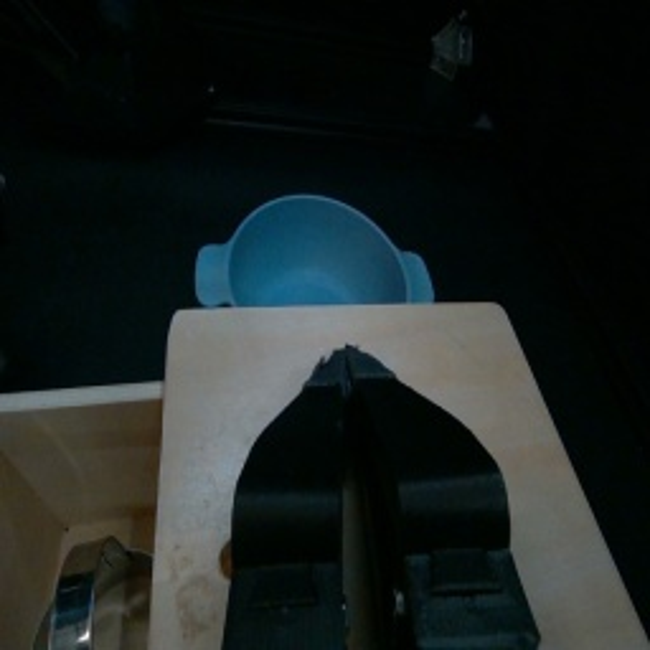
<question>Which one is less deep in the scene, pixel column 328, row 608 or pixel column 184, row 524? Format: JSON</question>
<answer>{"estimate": "pixel column 328, row 608"}</answer>
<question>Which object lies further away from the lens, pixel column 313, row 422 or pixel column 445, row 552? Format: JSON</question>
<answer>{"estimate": "pixel column 313, row 422"}</answer>
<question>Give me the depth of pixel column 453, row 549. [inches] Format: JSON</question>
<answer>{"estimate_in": 2.8}</answer>
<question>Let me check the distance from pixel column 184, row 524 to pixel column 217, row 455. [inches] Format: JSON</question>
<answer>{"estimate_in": 0.5}</answer>
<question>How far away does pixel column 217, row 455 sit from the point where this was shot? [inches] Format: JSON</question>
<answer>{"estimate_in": 3.8}</answer>
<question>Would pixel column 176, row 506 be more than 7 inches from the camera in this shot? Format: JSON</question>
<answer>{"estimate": false}</answer>
